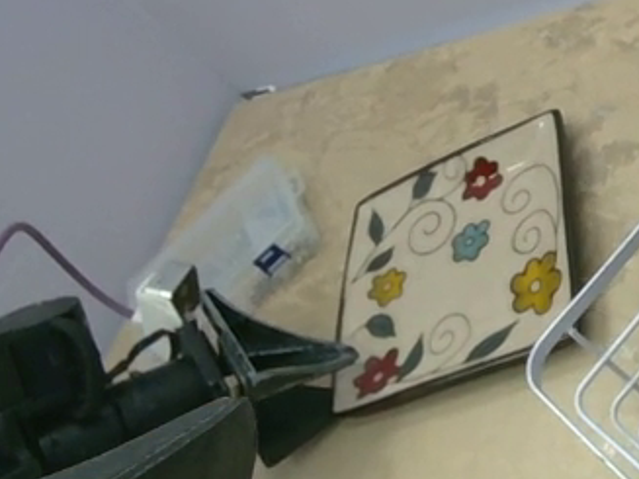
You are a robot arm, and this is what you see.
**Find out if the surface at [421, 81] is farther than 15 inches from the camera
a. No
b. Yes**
b

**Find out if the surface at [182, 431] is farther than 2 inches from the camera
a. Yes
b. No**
a

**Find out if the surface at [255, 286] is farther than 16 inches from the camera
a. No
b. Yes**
b

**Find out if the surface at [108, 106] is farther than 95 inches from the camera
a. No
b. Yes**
a

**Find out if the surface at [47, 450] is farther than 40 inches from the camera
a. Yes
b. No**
b

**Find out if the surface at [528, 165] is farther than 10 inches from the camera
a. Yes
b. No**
a

